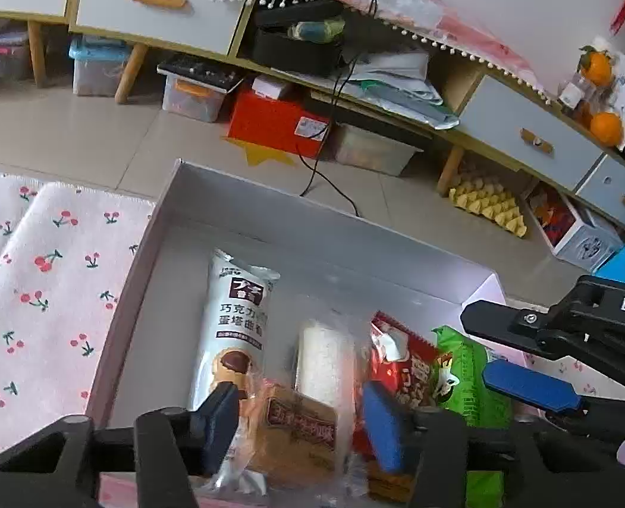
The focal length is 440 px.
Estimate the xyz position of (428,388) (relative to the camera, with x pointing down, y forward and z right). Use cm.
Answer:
(7.3, 23.0, 6.4)

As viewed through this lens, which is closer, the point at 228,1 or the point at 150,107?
the point at 228,1

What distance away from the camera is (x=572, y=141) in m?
1.000

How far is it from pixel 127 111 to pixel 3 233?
0.808 metres

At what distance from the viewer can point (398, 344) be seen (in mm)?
230

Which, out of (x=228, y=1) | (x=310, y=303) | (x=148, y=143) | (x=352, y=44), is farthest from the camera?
(x=352, y=44)

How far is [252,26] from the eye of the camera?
0.824 metres

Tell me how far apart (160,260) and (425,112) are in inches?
32.60

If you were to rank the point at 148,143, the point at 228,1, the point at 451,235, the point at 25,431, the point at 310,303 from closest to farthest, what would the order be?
the point at 25,431, the point at 310,303, the point at 228,1, the point at 148,143, the point at 451,235

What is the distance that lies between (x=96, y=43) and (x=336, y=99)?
1.858 ft

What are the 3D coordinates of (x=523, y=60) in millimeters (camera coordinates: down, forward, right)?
(-480, 922, 513)

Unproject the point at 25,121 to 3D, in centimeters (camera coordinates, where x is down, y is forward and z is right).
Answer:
(-30.1, 78.2, -61.6)

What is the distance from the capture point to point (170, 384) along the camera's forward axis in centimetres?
20.3

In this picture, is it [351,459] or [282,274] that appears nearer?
[351,459]

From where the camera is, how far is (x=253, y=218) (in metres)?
0.283

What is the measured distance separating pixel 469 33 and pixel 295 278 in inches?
34.26

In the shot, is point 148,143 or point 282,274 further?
point 148,143

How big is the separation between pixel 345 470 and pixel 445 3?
1.175m

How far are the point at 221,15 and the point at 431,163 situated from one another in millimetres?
721

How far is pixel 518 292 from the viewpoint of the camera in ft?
3.338

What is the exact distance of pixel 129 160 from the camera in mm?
814

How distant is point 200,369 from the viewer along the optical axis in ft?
0.632

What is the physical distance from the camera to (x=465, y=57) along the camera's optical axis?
3.078 ft
